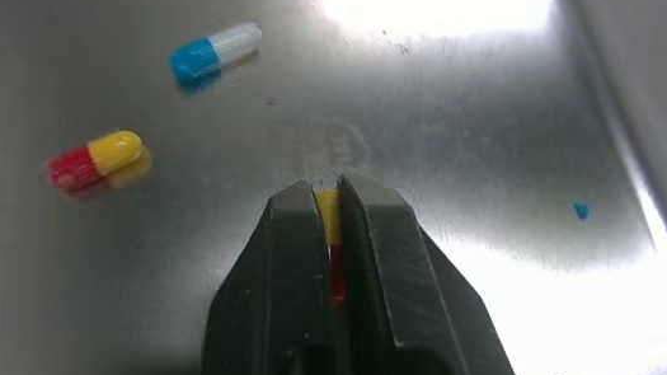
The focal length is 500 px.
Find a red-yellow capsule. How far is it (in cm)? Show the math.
Pixel: (85, 165)
Endpoints: (51, 181), (140, 140)
Size in the image = √((140 - 51)² + (181 - 140)²) = 98 px
Actual size ≈ 2.0 cm
Depth = focal length × actual size / size in the image = 500 × 2.0 / 98 = 10.2 cm
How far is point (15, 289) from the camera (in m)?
0.10
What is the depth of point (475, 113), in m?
0.12
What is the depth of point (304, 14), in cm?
12.7
